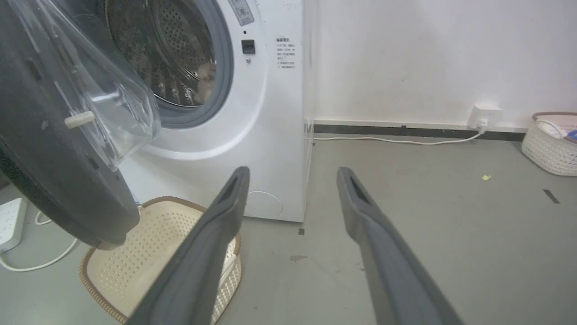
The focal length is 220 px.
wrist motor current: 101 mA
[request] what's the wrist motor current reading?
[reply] 101 mA
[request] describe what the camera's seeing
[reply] A white front-load washer with its door open stands on a grey floor, with a cream basket in front of it, another by the wall at right, and two dark gripper fingers in the foreground.
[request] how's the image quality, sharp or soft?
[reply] It's a bit soft and hazy, but the main objects are still clear.
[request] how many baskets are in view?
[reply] There are two baskets in view.
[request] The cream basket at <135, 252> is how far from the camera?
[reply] 0.541 metres
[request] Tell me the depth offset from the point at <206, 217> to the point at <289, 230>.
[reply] 0.572 metres
